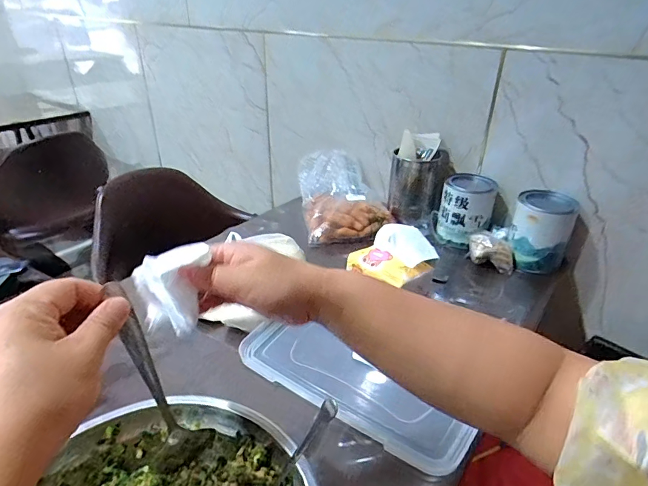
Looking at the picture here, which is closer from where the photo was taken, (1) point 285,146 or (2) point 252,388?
(2) point 252,388

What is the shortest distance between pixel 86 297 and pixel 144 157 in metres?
1.61

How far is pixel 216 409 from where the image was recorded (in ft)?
1.31

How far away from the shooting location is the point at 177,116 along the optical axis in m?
1.46

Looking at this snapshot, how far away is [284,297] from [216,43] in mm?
1084

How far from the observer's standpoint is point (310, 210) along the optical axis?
904mm

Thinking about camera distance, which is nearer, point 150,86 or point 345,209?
point 345,209

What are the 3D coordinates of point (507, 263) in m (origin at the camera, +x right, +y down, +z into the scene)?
(0.332, 0.038, 0.751)

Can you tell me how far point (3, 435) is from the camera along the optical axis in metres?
0.18

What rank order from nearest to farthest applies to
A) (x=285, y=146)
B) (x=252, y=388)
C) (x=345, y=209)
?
(x=252, y=388) → (x=345, y=209) → (x=285, y=146)

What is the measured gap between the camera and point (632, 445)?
25.7 cm

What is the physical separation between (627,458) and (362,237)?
61.0 centimetres

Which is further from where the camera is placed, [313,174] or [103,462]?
[313,174]

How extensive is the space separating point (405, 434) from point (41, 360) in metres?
0.38

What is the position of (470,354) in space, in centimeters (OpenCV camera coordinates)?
(12.0, 9.1, 34.0)

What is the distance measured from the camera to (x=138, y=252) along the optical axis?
100.5 centimetres

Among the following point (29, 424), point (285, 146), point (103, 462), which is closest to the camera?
point (29, 424)

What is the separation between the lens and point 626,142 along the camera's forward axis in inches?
26.43

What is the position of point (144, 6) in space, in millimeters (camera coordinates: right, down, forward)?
(-579, -763, 1350)

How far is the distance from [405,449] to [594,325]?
21.75 inches

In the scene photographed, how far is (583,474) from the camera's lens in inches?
10.93

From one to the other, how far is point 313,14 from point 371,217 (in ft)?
2.05

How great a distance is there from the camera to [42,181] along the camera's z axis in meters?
1.54
